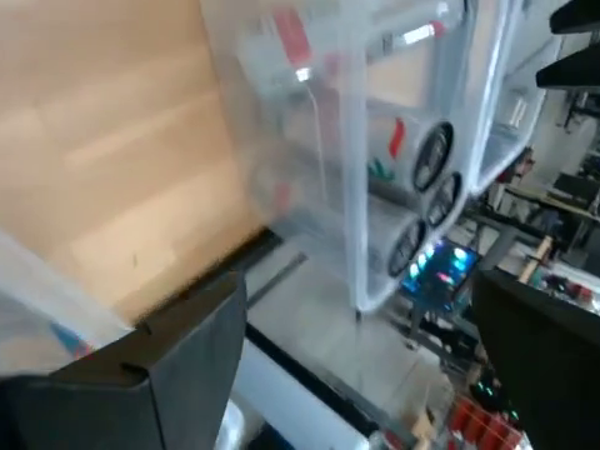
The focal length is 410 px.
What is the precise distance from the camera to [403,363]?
3686mm

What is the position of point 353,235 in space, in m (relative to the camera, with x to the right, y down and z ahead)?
(0.034, 0.007, 0.263)

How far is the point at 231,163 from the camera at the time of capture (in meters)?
0.360

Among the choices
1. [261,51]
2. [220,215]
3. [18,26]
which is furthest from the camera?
[220,215]

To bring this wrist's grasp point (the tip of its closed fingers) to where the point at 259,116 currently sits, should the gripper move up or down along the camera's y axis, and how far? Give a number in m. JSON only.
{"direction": "up", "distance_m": 0.095}

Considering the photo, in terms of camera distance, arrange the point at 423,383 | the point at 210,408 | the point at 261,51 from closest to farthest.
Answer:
the point at 210,408 < the point at 261,51 < the point at 423,383

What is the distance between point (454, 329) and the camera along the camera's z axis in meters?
3.137

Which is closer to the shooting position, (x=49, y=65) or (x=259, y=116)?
(x=49, y=65)

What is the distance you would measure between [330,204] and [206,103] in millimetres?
130

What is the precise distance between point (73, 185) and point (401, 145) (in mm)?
216

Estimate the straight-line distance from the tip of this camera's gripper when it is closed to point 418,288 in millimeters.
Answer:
3210

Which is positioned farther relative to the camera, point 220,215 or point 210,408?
point 220,215

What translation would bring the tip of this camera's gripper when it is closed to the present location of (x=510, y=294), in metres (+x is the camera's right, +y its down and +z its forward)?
(0.032, -0.003, -0.022)

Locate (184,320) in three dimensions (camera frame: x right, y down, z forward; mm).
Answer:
(-22, 18, 79)

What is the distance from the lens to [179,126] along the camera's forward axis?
306mm

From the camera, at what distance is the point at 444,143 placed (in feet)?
0.937

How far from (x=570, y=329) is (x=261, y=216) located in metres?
0.340

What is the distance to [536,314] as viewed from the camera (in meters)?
0.077

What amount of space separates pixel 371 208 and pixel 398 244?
3.3 cm

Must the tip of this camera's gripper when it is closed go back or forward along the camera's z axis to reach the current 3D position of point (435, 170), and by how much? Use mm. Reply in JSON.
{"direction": "forward", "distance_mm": 187}

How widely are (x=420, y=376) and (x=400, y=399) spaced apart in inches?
11.62

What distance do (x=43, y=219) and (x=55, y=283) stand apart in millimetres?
49

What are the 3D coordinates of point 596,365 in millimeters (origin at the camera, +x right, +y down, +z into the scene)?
(47, 22, 62)

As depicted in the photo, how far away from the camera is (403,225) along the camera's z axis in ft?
0.971

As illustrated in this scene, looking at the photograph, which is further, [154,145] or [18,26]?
[154,145]

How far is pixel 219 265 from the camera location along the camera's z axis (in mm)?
398

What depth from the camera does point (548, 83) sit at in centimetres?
26.8
